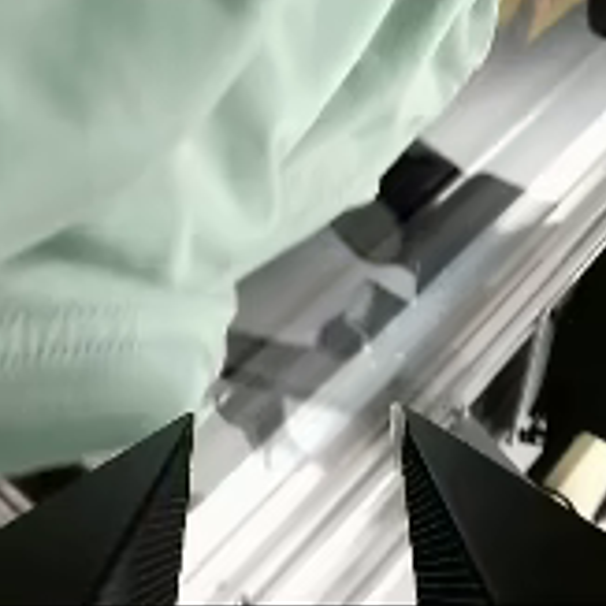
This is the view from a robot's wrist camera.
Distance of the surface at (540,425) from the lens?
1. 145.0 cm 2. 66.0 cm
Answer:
2.
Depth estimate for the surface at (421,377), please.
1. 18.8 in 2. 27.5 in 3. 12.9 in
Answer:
1.
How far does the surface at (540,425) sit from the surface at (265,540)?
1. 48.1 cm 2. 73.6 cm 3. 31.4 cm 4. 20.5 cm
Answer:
3.
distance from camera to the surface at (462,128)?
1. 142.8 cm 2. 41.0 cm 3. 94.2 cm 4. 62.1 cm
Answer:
2.
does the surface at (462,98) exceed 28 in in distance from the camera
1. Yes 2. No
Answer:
2.
